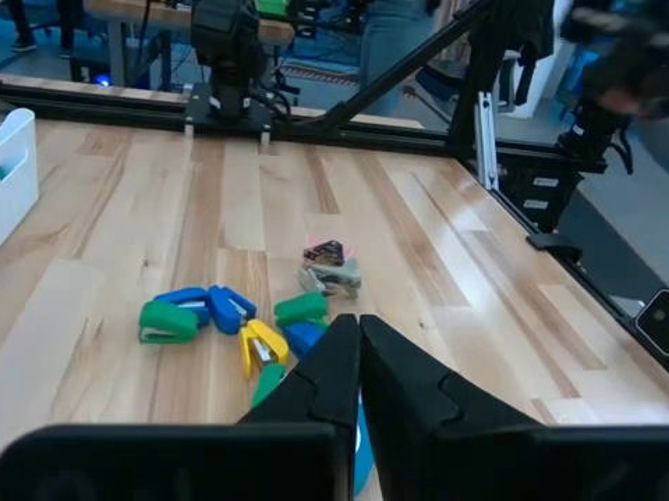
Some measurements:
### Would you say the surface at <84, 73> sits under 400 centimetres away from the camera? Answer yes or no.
Yes.

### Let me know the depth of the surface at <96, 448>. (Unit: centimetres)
3.4 centimetres.

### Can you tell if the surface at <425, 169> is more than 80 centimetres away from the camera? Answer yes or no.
No.

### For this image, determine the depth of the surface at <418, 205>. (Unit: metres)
Approximately 0.558 metres.

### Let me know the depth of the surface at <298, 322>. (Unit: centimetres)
Around 32.6 centimetres.

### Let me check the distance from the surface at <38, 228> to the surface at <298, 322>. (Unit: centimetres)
Roughly 25.1 centimetres in a straight line.

